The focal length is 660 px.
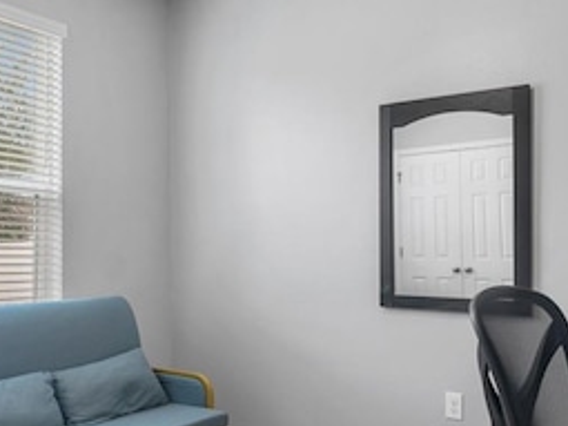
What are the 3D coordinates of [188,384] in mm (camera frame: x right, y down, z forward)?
(-492, 872, 3262)

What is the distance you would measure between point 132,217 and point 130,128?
542 mm

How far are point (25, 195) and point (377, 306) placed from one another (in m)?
1.92

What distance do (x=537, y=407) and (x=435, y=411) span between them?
1602 mm

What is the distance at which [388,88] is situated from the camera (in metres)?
3.50

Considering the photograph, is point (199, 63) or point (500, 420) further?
point (199, 63)

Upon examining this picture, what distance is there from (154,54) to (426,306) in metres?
2.28

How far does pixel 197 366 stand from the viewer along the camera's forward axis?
4.05 metres

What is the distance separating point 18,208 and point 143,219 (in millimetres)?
896

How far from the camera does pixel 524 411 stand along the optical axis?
1.66 m

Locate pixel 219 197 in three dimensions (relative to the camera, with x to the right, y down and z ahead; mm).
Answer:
(-410, -88, 4042)

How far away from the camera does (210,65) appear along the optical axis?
413 centimetres

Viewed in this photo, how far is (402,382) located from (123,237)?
178 cm

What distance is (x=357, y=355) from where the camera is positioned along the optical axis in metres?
3.50

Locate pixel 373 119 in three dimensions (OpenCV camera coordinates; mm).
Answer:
(437, -470, 3536)

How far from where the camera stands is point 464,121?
3257 mm

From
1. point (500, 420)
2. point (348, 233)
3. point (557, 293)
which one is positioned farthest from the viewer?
point (348, 233)

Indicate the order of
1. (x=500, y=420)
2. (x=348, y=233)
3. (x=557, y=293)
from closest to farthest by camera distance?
(x=500, y=420), (x=557, y=293), (x=348, y=233)

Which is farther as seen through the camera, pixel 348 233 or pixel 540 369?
pixel 348 233

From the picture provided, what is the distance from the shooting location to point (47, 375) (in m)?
2.87

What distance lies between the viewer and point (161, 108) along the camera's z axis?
4.23 metres

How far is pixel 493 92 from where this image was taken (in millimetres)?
3189

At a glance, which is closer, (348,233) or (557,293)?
(557,293)
